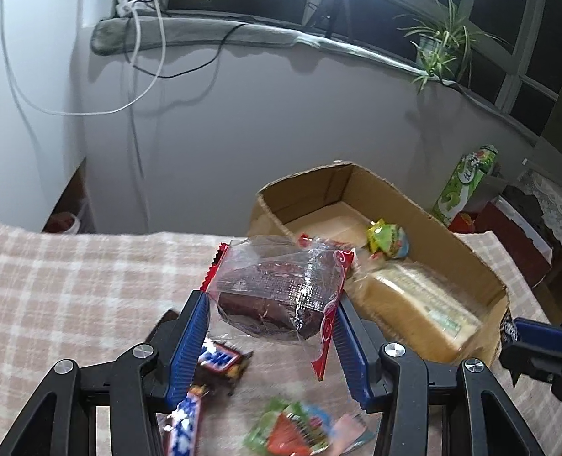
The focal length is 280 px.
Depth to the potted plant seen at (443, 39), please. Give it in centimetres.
48.3 cm
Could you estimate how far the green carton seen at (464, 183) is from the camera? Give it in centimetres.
77.9 cm
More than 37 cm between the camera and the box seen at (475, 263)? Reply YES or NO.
NO
